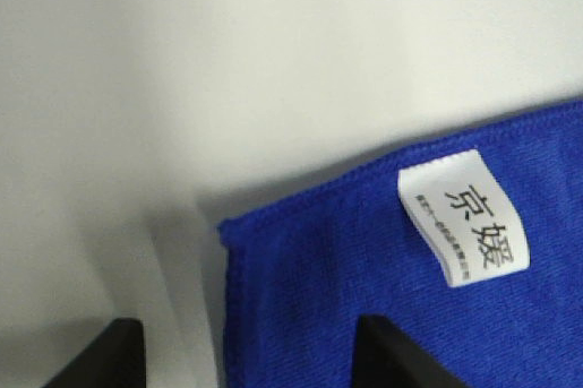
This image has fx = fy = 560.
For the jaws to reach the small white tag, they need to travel 0.054m to the right, 0.024m up and 0.035m forward.
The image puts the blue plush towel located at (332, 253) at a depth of 0.140m.
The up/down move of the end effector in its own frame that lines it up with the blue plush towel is 0.013m up.
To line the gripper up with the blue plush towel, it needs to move 0.022m to the right.
